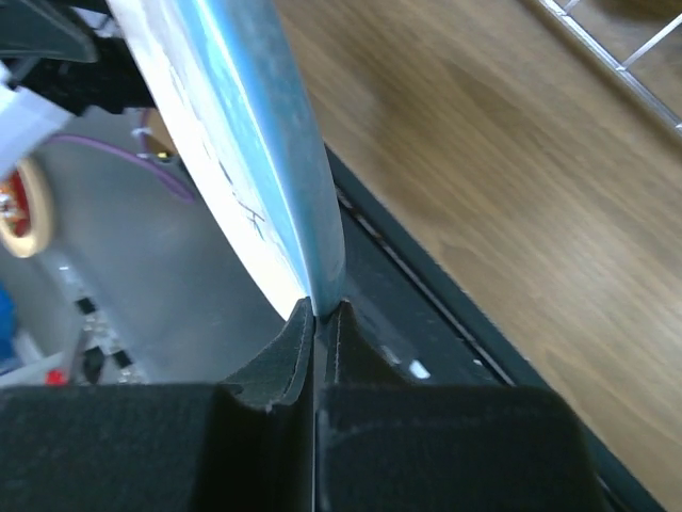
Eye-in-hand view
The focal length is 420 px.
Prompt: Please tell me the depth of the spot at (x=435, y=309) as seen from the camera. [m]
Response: 0.344 meters.

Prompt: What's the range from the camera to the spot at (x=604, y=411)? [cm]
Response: 28.5 centimeters.

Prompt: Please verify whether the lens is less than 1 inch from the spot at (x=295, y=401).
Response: No.

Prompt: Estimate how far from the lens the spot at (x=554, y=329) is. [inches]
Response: 11.4 inches.

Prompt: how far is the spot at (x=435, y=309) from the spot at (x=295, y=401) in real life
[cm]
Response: 28.8 centimeters.

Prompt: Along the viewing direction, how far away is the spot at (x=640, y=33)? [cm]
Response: 22.2 centimeters.

